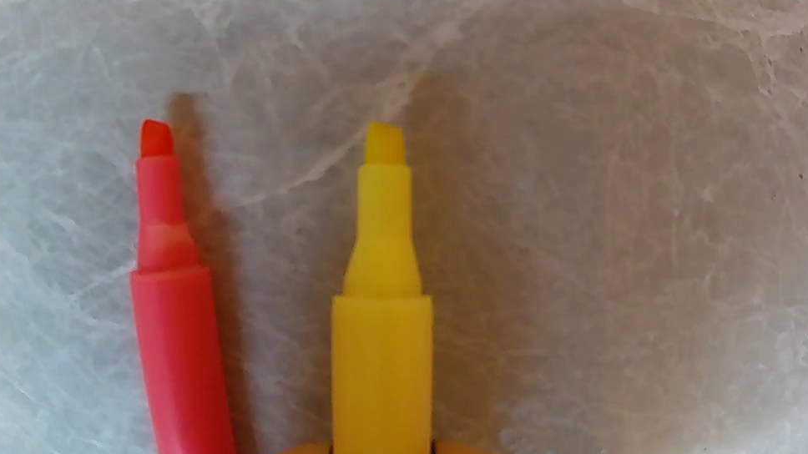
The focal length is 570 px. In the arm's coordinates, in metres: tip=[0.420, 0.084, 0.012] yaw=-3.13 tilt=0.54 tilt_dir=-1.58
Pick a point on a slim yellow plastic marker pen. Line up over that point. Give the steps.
Slim yellow plastic marker pen: pixel (383, 314)
Where the gripper would land: (380, 450)
Offset right in the image ~ -0.001 m
Offset up in the image ~ 0.028 m
Image right, in the arm's axes = (cos(yaw), sin(yaw)) = (cos(-3.13), sin(-3.13)) = (-1.000, -0.012)
Image up, in the arm's axes = (-sin(yaw), cos(yaw)) = (0.012, -1.000)
Move = offset right * image right + offset up * image up = -0.001 * (-1.000, -0.012) + 0.028 * (0.012, -1.000) = (0.001, -0.028) m
Goal = tip + move = (0.420, 0.084) + (0.001, -0.028) = (0.421, 0.056) m
Distance to move = sqrt(0.001**2 + (-0.028)**2) = 0.028 m
Lined up already (within 0.02 m)? 0.028 >= 0.02, so no
